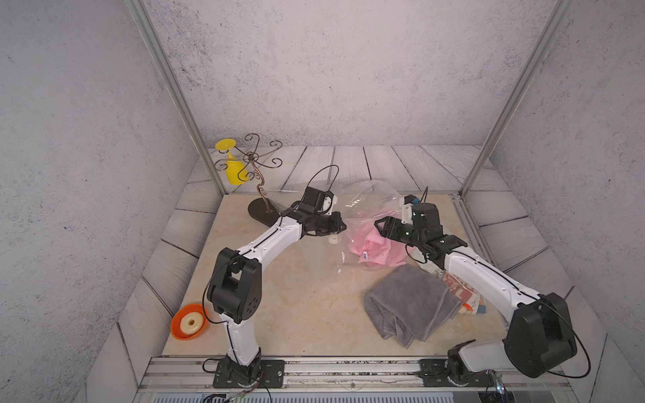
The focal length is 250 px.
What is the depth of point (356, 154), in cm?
111.2
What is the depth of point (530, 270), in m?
0.868
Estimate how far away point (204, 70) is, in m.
0.853
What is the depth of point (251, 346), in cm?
62.8
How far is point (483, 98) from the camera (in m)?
0.923
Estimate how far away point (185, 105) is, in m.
0.923
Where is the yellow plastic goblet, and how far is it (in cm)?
(235, 169), 98.1 cm
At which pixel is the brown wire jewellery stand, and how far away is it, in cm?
(251, 157), 92.0 cm
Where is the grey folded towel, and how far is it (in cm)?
(409, 305), 83.4 cm
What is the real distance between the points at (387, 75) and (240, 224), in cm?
83.3
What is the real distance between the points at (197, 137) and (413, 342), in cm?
108.0
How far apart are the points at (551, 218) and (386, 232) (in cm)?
51.4
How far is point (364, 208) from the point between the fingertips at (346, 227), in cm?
14.5
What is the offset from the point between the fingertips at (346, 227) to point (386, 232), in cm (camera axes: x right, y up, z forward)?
11.4, -0.7, -11.9
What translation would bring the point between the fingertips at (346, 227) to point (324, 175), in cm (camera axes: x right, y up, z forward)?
-7.3, 16.3, -15.0
